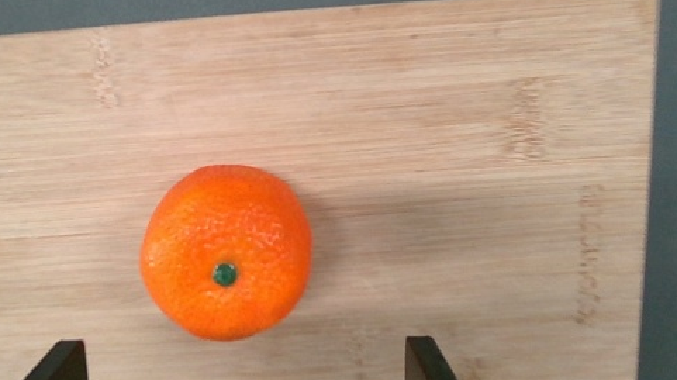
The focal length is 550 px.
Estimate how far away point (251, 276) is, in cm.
19.8
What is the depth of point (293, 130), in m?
0.24
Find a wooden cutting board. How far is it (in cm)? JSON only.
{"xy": [462, 141], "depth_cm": 24.1}
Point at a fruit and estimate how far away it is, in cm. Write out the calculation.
Location: (227, 245)
Endpoints: (214, 338), (238, 165)
Apparent size = sqrt((238 - 214)**2 + (338 - 165)**2) = 175 px
Real size ~ 6.7 cm
Distance = focal length * real size / apparent size = 550 * 6.7 / 175 = 21.1 cm
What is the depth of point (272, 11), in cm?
24.4
